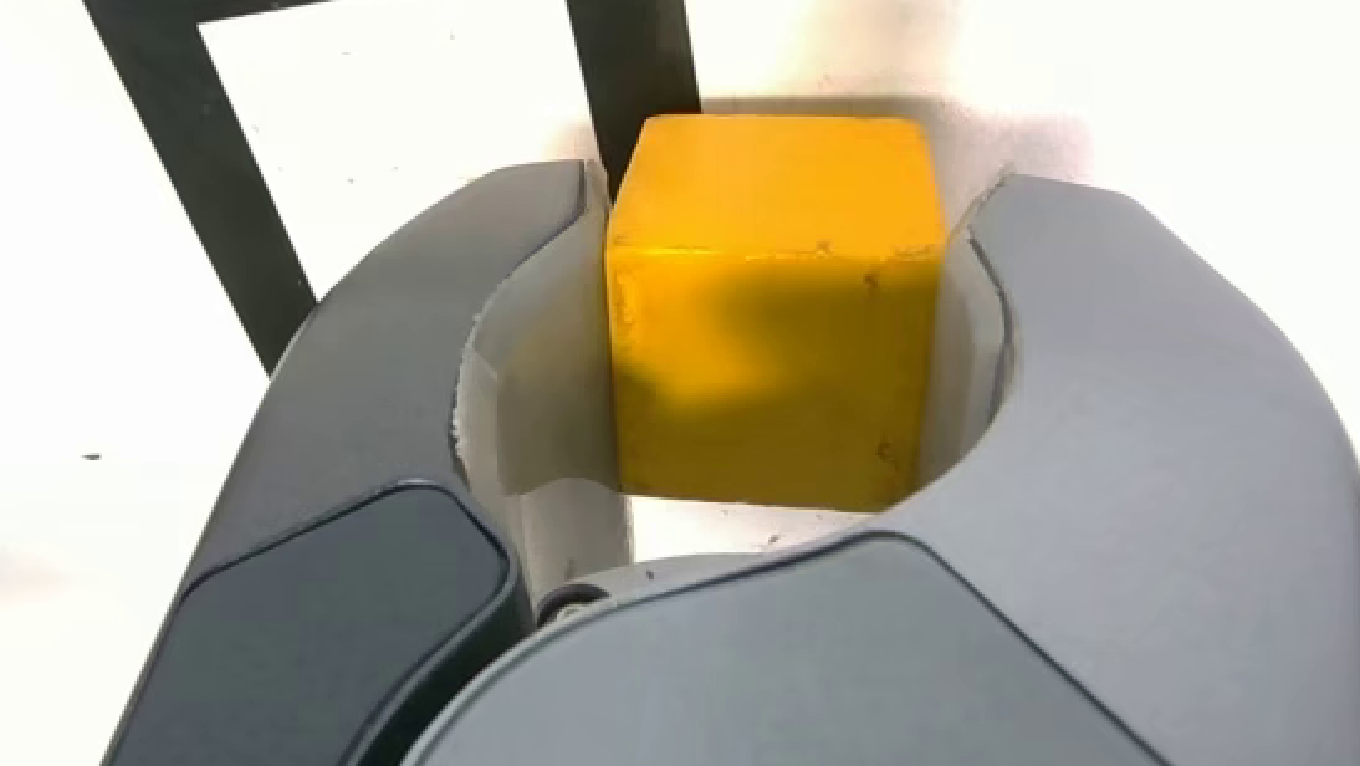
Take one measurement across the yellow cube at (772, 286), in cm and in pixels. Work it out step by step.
Real size ≈ 5.4 cm
Edges: (757, 502), (784, 115)
Size in the image = √((784 − 757)² + (502 − 115)²) = 388 px
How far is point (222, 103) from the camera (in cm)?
16.7
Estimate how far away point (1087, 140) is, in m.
0.156
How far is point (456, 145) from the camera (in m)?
0.167
